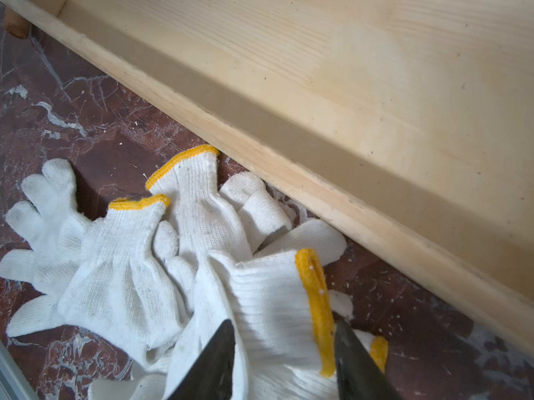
**Question:** Is the glove seen at column 50, row 224 to the gripper's left or to its right?
**Answer:** left

**Question:** fingertips to the glove seen at column 50, row 224, forward component along the gripper's axis only? Give it in inches. Number only.
**Answer:** 5.1

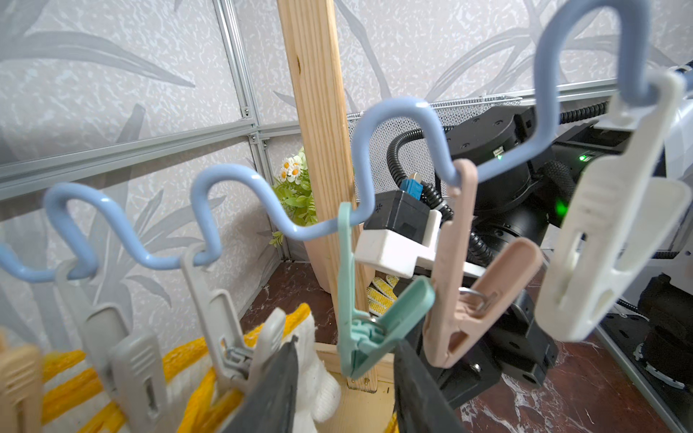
**Question:** Is the white clip seen at column 131, row 376 to the gripper's left or to its right?
**Answer:** left

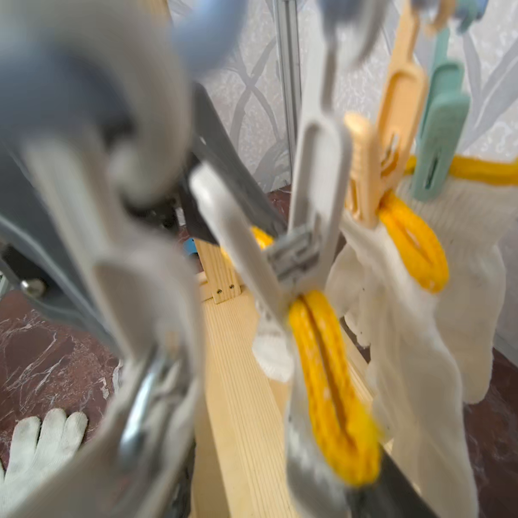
**Question:** Is the glove seen at column 0, row 488 to the gripper's left or to its right?
**Answer:** left

